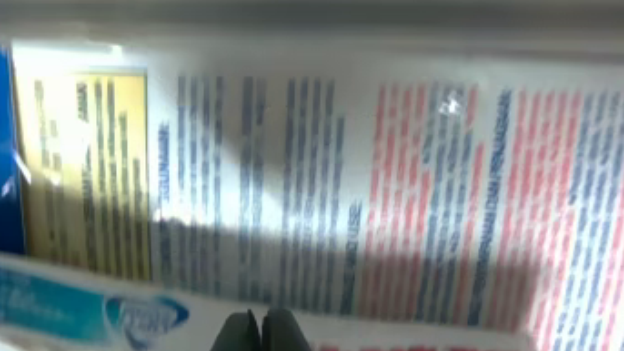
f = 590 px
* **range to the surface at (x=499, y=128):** 11.8 cm
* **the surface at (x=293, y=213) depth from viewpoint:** 12.3 cm
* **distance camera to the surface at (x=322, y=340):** 12.1 cm
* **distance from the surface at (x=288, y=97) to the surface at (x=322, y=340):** 4.9 cm
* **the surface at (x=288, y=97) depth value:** 11.6 cm
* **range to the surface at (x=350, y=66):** 11.4 cm
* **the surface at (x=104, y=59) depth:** 11.3 cm
